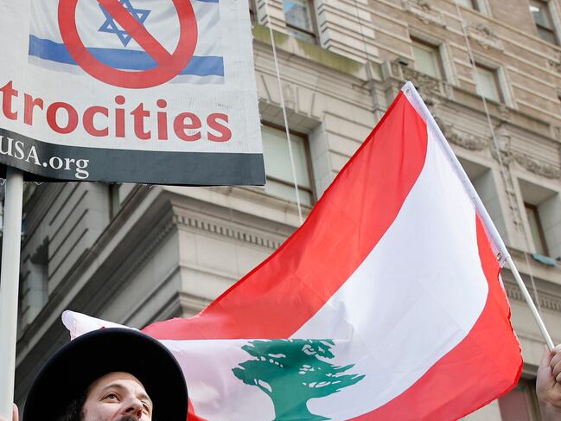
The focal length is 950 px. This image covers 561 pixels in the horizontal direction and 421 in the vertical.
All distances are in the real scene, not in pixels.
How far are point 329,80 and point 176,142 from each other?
56.3 ft

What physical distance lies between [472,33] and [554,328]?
28.1ft

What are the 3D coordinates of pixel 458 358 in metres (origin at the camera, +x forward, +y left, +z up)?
(5.93, -1.06, -0.90)

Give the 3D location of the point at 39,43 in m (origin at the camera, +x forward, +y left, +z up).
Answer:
(4.33, 1.10, 0.76)

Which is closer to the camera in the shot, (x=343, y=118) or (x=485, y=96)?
(x=343, y=118)

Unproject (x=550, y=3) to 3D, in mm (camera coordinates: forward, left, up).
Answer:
(29492, -7463, 5780)

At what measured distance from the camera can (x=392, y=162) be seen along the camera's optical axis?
7025 mm

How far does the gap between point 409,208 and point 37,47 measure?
3173 millimetres

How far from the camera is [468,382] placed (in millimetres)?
5820

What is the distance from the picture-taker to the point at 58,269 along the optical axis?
2058 centimetres

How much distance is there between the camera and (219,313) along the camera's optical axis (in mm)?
7029

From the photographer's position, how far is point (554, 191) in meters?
24.2

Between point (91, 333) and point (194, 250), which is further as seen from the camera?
point (194, 250)

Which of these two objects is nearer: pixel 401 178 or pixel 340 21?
pixel 401 178

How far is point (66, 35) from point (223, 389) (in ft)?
9.73

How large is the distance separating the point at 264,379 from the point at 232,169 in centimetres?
252

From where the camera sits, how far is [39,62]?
4.29 m

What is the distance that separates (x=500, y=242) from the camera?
493 centimetres

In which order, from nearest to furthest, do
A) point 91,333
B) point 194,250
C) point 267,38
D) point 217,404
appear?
point 91,333
point 217,404
point 194,250
point 267,38

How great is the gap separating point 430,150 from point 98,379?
3596 millimetres

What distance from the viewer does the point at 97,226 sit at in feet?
63.3

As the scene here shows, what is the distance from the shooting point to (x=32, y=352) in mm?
20462

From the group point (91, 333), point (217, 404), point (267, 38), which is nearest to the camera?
point (91, 333)
